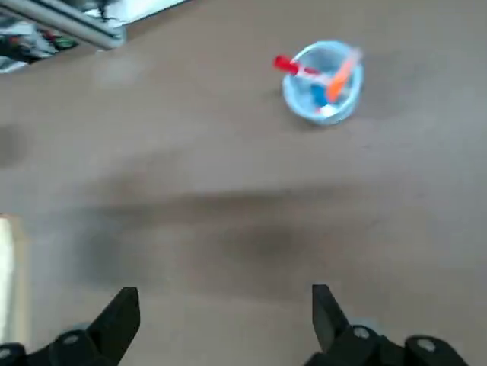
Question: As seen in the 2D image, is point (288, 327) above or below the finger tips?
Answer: below

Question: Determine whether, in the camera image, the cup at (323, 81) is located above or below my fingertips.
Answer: above

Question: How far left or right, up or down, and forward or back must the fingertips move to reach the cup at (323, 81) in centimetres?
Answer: right: 10.8, then up: 16.0, then forward: 24.2

